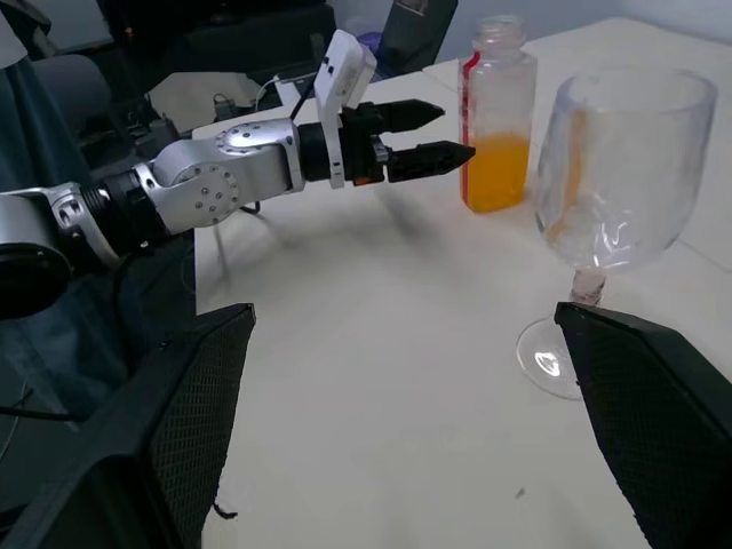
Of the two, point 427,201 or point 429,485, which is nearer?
point 429,485

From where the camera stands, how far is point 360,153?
0.365 m

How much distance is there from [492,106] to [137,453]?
0.365 m

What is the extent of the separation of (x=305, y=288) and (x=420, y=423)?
0.158 metres

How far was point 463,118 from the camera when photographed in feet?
1.226

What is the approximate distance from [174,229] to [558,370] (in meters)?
0.290

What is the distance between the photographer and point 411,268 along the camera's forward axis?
1.248 ft

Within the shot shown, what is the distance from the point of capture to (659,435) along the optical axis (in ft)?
0.226

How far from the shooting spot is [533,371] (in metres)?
0.289

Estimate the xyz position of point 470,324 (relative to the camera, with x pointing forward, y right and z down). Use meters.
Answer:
(0.325, 0.081, 0.037)

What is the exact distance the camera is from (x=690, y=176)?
18.3 centimetres

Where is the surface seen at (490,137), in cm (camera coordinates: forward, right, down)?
(37.4, 11.0, -11.3)

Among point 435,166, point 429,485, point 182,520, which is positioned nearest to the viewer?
point 182,520

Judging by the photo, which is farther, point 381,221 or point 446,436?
point 381,221

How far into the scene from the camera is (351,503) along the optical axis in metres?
0.245

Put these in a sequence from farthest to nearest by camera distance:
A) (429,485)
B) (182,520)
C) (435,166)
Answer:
1. (435,166)
2. (429,485)
3. (182,520)

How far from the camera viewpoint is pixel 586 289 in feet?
0.861

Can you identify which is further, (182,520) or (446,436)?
(446,436)

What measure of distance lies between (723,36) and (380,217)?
0.590m

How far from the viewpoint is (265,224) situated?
46.2cm

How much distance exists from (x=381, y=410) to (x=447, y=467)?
0.177 feet

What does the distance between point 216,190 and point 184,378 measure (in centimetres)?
29.4

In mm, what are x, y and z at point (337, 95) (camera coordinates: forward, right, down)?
(338, -15, -134)
